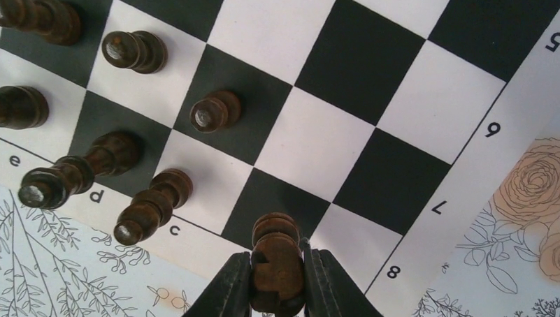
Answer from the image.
At what distance from the camera does pixel <551, 236> appear? Reply in plain English. The camera is 134 millimetres from pixel <551, 236>.
Can you measure pixel <396, 165> to pixel <41, 283>? Reply in plain English. 179 millimetres or so.
What depth does the camera see pixel <71, 259> at? Reply in plain English. It's about 142 millimetres away.
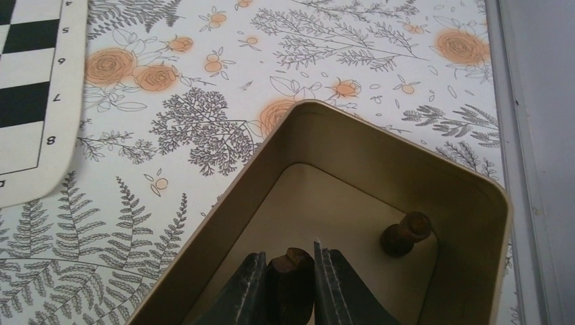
At what distance from the camera does pixel <365, 97> appear? Reply in plain English. The camera is 216 millimetres from pixel <365, 97>.
Can you measure pixel <153, 172> to pixel <4, 144>? Reply in plain English. 97 millimetres or so.
What depth does the camera see pixel <4, 144> at? Reply in plain English. It's about 181 millimetres away.
